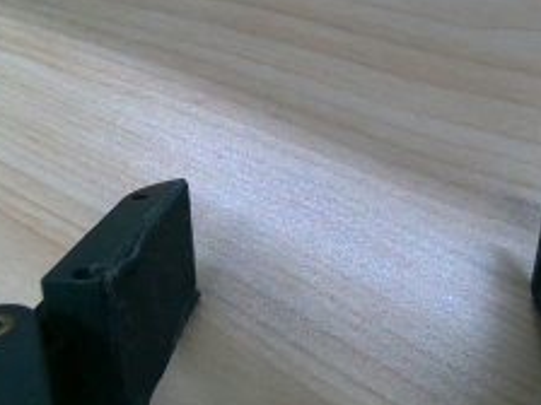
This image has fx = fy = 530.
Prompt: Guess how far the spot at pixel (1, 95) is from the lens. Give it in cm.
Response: The camera is 13.5 cm from the spot at pixel (1, 95).

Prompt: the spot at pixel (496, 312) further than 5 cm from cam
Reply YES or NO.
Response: YES.

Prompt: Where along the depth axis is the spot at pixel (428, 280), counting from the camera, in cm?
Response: About 10.3 cm.

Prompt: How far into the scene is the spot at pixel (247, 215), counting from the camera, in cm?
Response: About 11.4 cm.

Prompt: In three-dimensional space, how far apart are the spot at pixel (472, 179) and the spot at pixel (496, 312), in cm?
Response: I get 3.0 cm.

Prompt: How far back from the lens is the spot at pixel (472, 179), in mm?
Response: It's 113 mm away.

